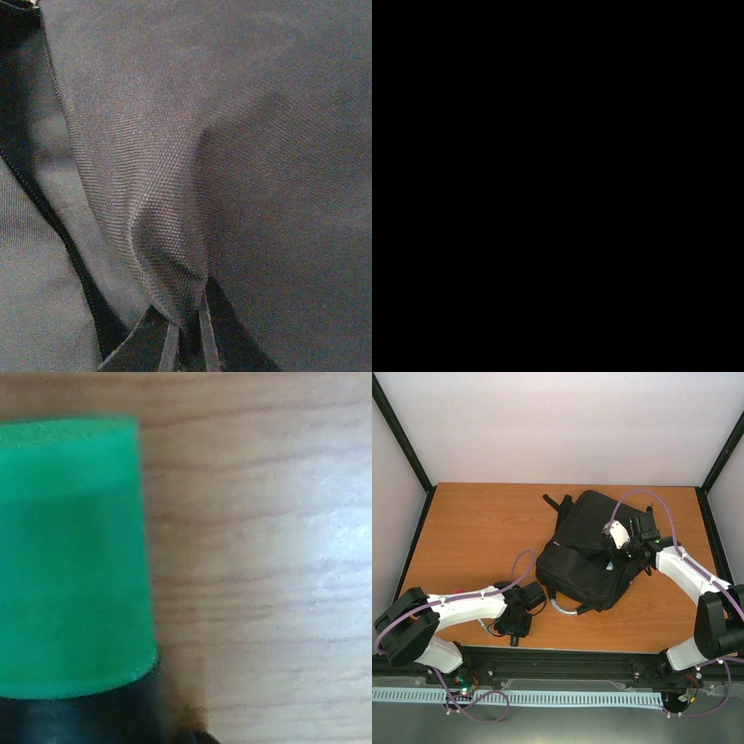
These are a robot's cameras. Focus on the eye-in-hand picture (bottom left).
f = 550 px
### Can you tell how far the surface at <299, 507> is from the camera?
Approximately 79 millimetres.

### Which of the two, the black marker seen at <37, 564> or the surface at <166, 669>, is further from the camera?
The surface at <166, 669> is the farther one.

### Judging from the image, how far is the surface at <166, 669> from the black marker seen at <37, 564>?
The distance is about 32 millimetres.

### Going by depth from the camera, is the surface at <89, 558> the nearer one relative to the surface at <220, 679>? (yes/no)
yes

